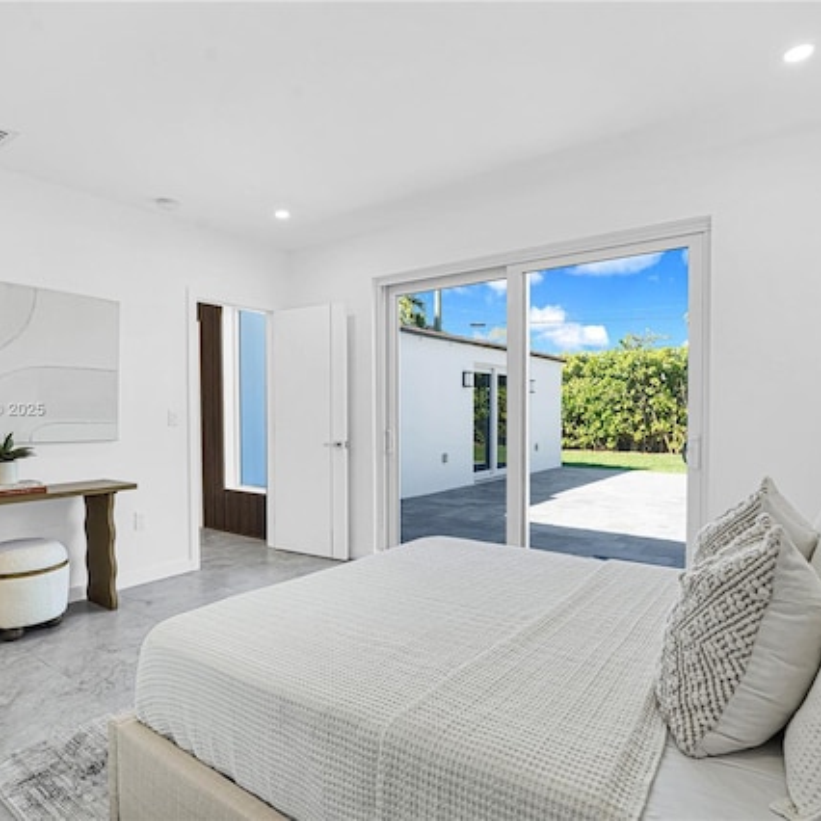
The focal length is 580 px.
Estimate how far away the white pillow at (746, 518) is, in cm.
149.2
